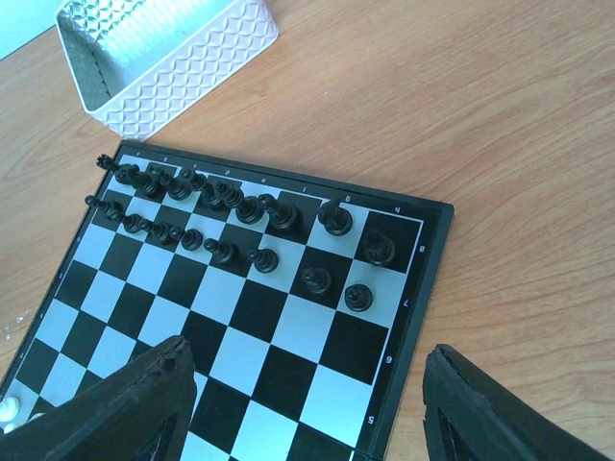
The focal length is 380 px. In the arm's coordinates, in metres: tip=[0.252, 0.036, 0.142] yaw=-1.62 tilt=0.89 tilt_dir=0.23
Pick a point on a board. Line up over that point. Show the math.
Board: at (300, 376)
Where the gripper would land: (386, 362)
Offset right in the image: about -0.049 m
Offset up in the image: about -0.006 m
Image right, in the arm's axes = (cos(yaw), sin(yaw)) = (cos(-1.62), sin(-1.62)) = (-0.049, -0.999)
Image up, in the arm's axes = (-sin(yaw), cos(yaw)) = (0.999, -0.049)
Move = offset right * image right + offset up * image up = -0.049 * (-0.049, -0.999) + (-0.006) * (0.999, -0.049) = (-0.004, 0.049) m
Target = tip + move = (0.252, 0.036) + (-0.004, 0.049) = (0.248, 0.085) m
Length of the move = sqrt((-0.004)^2 + 0.049^2) = 0.049 m
Lined up already (within 0.02 m)? 0.049 >= 0.02, so no
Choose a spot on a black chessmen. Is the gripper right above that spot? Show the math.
Black chessmen: at (336, 218)
Where the gripper would land: (386, 362)
Offset right in the image: about -0.019 m
Offset up in the image: about 0.078 m
Image right, in the arm's axes = (cos(yaw), sin(yaw)) = (cos(-1.62), sin(-1.62)) = (-0.049, -0.999)
Image up, in the arm's axes = (-sin(yaw), cos(yaw)) = (0.999, -0.049)
Move = offset right * image right + offset up * image up = -0.019 * (-0.049, -0.999) + 0.078 * (0.999, -0.049) = (0.079, 0.015) m
Target = tip + move = (0.252, 0.036) + (0.079, 0.015) = (0.331, 0.051) m
Length of the move = sqrt(0.079^2 + 0.015^2) = 0.080 m
Lined up (within 0.02 m)? 0.080 >= 0.02, so no
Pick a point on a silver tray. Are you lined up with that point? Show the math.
Silver tray: at (144, 58)
Where the gripper would land: (386, 362)
Offset right in the image: about -0.224 m
Offset up in the image: about 0.296 m
Image right, in the arm's axes = (cos(yaw), sin(yaw)) = (cos(-1.62), sin(-1.62)) = (-0.049, -0.999)
Image up, in the arm's axes = (-sin(yaw), cos(yaw)) = (0.999, -0.049)
Move = offset right * image right + offset up * image up = -0.224 * (-0.049, -0.999) + 0.296 * (0.999, -0.049) = (0.307, 0.209) m
Target = tip + move = (0.252, 0.036) + (0.307, 0.209) = (0.559, 0.245) m
Length of the move = sqrt(0.307^2 + 0.209^2) = 0.371 m
Lined up (within 0.02 m)? 0.371 >= 0.02, so no
